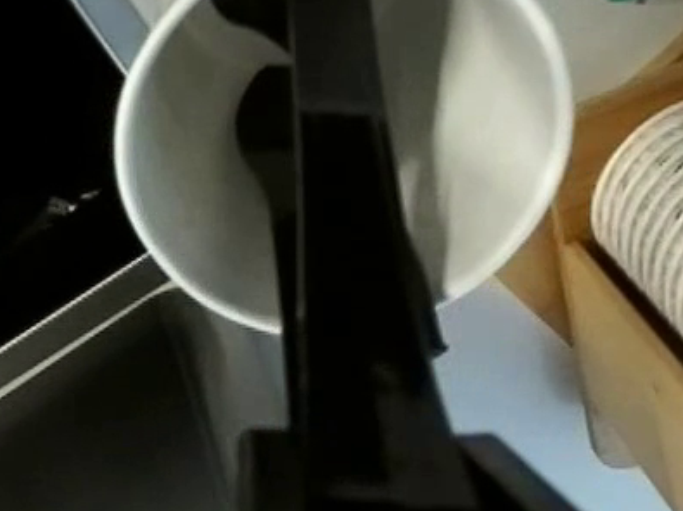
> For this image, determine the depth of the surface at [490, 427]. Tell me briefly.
The surface at [490, 427] is at a depth of 680 mm.
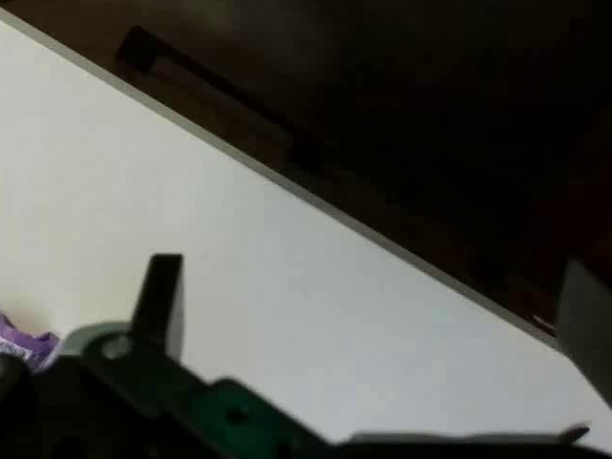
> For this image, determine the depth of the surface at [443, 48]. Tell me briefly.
The surface at [443, 48] is at a depth of 1407 mm.
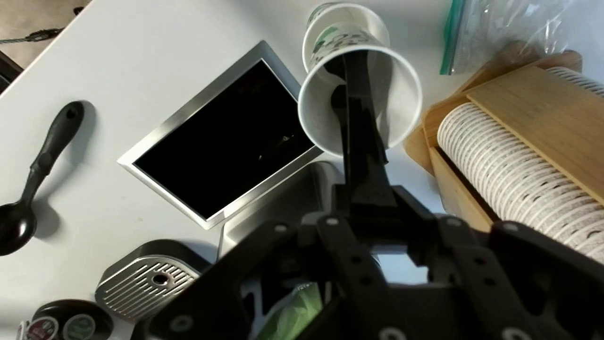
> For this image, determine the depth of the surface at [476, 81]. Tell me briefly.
The surface at [476, 81] is at a depth of 485 mm.
